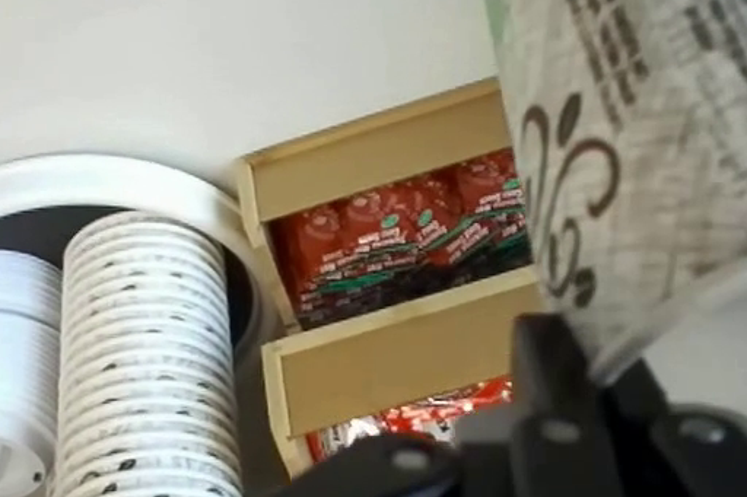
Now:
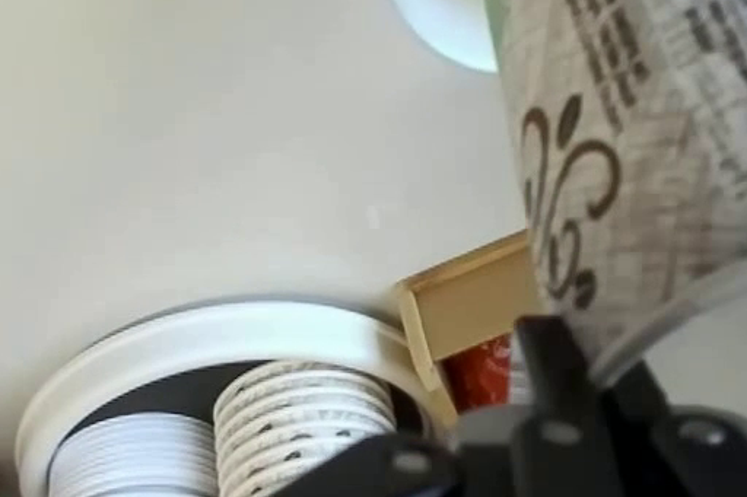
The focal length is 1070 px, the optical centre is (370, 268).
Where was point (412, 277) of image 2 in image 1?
[250, 154]
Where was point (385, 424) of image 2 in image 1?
[214, 276]
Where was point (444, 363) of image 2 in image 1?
[268, 225]
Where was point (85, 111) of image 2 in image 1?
out of view
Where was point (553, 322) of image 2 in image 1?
on the gripper
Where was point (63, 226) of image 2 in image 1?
out of view
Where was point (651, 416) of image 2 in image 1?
on the gripper
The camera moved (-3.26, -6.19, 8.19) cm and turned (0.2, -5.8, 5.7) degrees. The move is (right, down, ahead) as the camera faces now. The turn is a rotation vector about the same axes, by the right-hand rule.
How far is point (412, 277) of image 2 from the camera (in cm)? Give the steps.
Same point in image 1: (250, 154)
Lens distortion: small
Corrected for the turn = (250, 154) rotated by (-0.2, 5.8, -5.7) degrees = (348, 166)
Shift in y = 166 - 277 = -111 px
Pixels from centre = 166 - 268 = -102 px
Depth = (focal length * move down - pixels from centre * move ahead) / shift = (1070 * (-6.19) - (-102) * 8.19) / (-111) = (-6623.3 - (-835.38)) / (-111) = -5787.92 / (-111) = 52.1 cm
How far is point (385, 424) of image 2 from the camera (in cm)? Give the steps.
Same point in image 1: (214, 276)
Lens distortion: small
Corrected for the turn = (214, 276) rotated by (-0.2, 5.8, -5.7) degrees = (325, 290)
Shift in y = 290 - 424 = -134 px
Pixels from centre = 290 - 268 = 22 px
Depth = (focal length * move down - pixels from centre * move ahead) / shift = (1070 * (-6.19) - 22 * 8.19) / (-134) = (-6623.3 - 180.18) / (-134) = -6803.48 / (-134) = 50.8 cm
